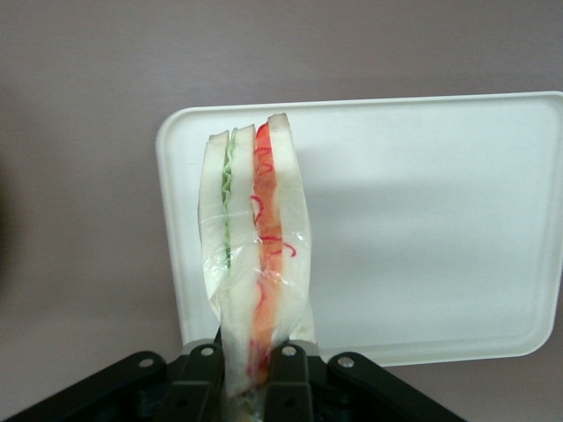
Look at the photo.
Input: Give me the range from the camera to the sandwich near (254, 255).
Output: 13.6 cm
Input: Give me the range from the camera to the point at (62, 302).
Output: 33.5 cm
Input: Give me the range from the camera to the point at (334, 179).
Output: 31.5 cm
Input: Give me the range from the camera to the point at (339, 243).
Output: 33.0 cm
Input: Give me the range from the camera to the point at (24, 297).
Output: 33.2 cm
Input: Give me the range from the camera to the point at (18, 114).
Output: 29.4 cm
